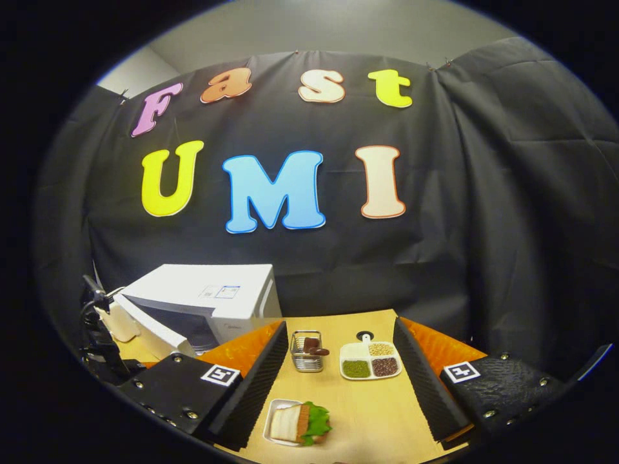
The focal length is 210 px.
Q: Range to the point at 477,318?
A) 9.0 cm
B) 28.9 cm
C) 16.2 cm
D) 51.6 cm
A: D
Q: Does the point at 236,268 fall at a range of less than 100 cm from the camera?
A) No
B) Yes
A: B
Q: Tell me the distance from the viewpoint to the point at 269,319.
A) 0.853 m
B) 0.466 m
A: B
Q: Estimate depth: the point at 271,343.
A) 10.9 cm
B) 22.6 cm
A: A
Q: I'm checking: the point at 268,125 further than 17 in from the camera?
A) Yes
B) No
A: A
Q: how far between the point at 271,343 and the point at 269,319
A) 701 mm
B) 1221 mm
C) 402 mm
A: C
